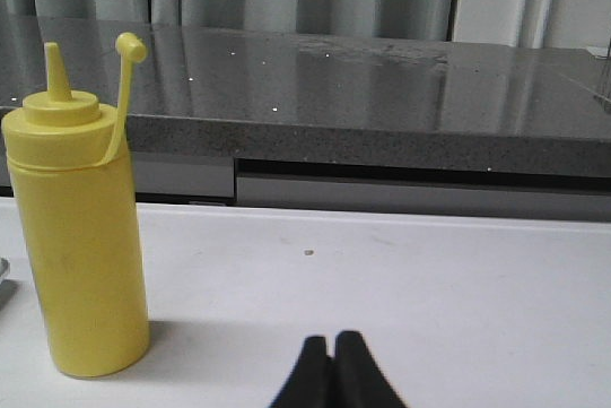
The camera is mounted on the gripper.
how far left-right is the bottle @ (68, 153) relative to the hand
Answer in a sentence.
The off-center distance of the bottle from the gripper centerline is 14.2 cm to the left.
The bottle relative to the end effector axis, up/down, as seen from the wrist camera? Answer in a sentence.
In the gripper frame, the vertical correction needed to align with the bottle is 0.3 cm up.
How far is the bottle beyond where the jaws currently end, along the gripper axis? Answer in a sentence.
Projected onto the approach axis, the distance from the fingertips to the bottle comes to 18.8 cm.
